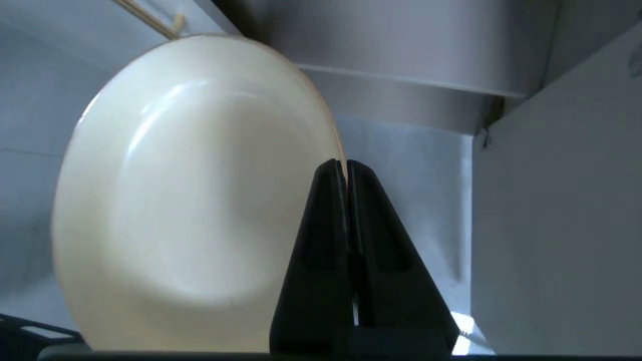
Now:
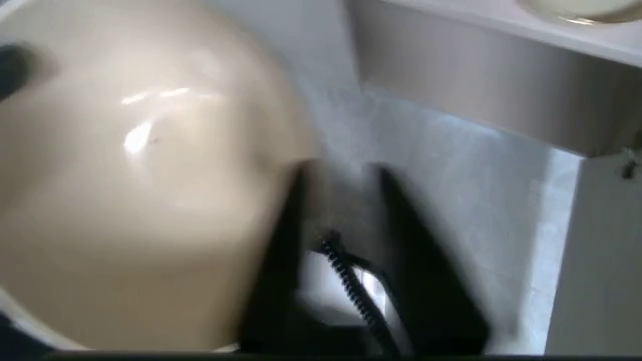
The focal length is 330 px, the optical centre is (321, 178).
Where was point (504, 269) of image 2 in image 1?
[441, 231]
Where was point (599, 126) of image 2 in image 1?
[476, 114]
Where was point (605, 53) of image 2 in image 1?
[412, 81]
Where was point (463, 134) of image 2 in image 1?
[396, 133]
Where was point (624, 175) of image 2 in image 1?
[484, 147]
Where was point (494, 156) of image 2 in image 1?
[421, 146]
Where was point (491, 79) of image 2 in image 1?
[398, 92]
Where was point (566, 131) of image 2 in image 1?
[455, 121]
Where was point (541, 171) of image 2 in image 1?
[457, 152]
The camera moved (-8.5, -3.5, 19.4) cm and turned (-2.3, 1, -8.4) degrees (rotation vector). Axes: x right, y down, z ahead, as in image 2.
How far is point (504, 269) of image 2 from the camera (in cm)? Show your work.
Same point in image 1: (441, 231)
Lens distortion: small
Without the rotation = (441, 231) rotated by (2.3, -1, 8.4) degrees = (426, 234)
Shift in x = 426 - 504 = -78 px
Pixels from centre = 426 - 321 = 105 px
Depth = (focal length * move right - pixels from centre * move ahead) / shift = (330 * (-8.5) - 105 * 19.4) / (-78) = (-2805 - 2037) / (-78) = -4842 / (-78) = 62.1 cm
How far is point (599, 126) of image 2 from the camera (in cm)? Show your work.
Same point in image 1: (476, 114)
Lens distortion: small
Without the rotation = (476, 114) rotated by (2.3, -1, 8.4) degrees = (479, 124)
Shift in x = 479 - 599 = -120 px
Pixels from centre = 479 - 321 = 158 px
Depth = (focal length * move right - pixels from centre * move ahead) / shift = (330 * (-8.5) - 158 * 19.4) / (-120) = (-2805 - 3065.2) / (-120) = -5870.2 / (-120) = 48.9 cm
